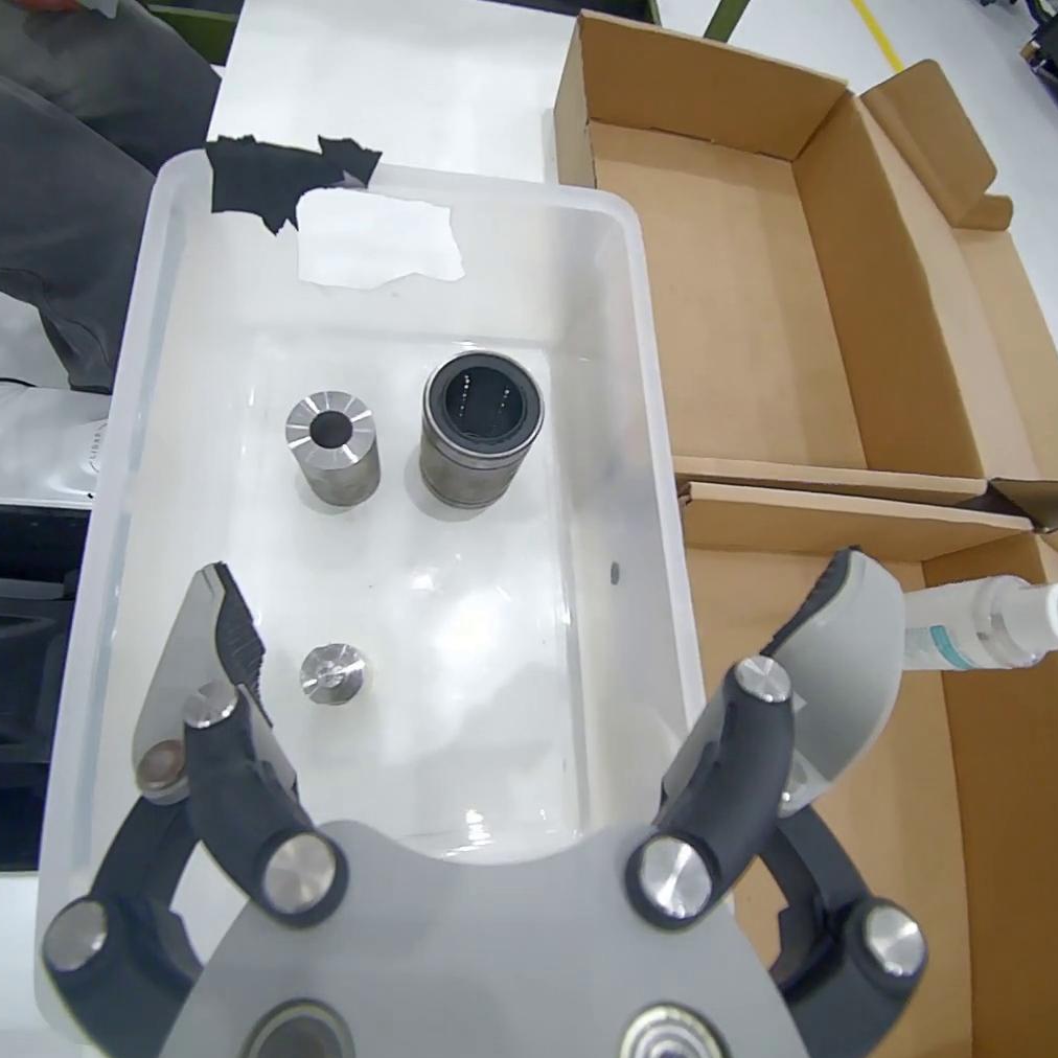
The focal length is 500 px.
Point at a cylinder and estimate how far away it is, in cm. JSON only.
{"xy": [329, 431], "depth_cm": 22.5}
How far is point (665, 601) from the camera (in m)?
0.180
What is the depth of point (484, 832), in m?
0.234
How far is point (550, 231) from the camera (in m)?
0.228
